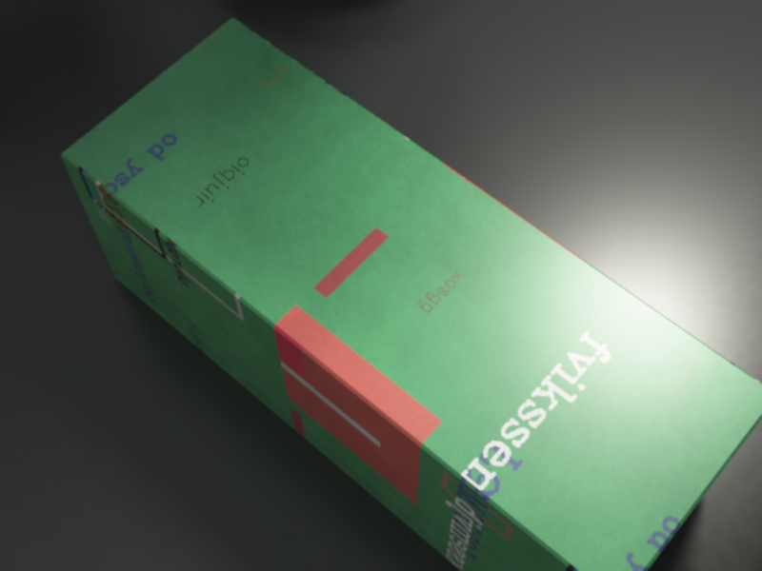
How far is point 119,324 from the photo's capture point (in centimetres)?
36.4

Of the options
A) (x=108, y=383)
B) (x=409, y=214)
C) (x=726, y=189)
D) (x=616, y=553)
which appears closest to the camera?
(x=616, y=553)

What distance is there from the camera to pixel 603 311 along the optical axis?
0.282 m

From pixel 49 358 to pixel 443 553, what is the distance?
0.476ft

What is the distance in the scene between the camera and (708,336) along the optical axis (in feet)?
1.181

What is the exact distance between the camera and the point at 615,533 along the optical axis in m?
0.253

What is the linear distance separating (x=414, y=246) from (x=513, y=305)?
3.2 cm

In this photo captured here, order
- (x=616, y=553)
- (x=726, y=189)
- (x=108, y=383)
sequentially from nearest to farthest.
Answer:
(x=616, y=553)
(x=108, y=383)
(x=726, y=189)

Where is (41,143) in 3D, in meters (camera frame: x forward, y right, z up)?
(0.402, -0.127, 0.053)

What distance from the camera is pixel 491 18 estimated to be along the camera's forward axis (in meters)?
0.430

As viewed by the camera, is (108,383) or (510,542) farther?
(108,383)

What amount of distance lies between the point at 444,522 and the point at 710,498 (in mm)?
91

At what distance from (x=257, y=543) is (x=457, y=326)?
10.0 centimetres

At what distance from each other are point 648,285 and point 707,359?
0.097 meters

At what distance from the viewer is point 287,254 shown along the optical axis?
0.292 metres

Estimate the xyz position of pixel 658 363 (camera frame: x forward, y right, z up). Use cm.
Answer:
(27.5, 7.1, -2.0)

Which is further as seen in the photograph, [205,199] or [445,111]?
[445,111]

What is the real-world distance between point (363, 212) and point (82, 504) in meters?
0.129

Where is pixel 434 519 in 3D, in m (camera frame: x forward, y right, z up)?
(0.302, 0.015, -0.066)

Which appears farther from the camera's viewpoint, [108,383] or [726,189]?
[726,189]

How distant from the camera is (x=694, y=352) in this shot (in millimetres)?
276

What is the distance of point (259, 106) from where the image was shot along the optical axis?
317 millimetres

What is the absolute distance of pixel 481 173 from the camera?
0.393 metres
